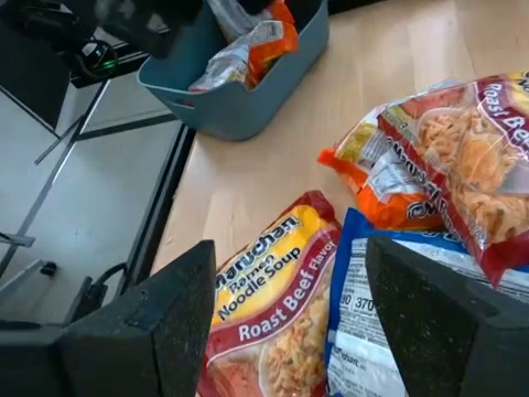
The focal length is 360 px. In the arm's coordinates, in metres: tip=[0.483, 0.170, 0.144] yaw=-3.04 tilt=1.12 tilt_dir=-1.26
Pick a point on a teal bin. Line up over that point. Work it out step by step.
Teal bin: at (267, 89)
Spot straight below the gripper: (356, 359)
Gap right in the image ~ -0.036 m
Gap up in the image ~ 0.242 m
Image right, in the arm's axes = (cos(yaw), sin(yaw)) = (cos(-3.04), sin(-3.04)) = (-0.995, -0.101)
Image up, in the arm's axes = (-sin(yaw), cos(yaw)) = (0.101, -0.995)
Move = gap right * image right + gap up * image up = -0.036 * (-0.995, -0.101) + 0.242 * (0.101, -0.995) = (0.060, -0.237) m
Target = tip + move = (0.483, 0.170) + (0.060, -0.237) = (0.543, -0.067) m
Length of the move = sqrt(0.060**2 + (-0.237)**2) = 0.244 m
Lined up to begin with (within 0.02 m)? 0.244 >= 0.02, so no
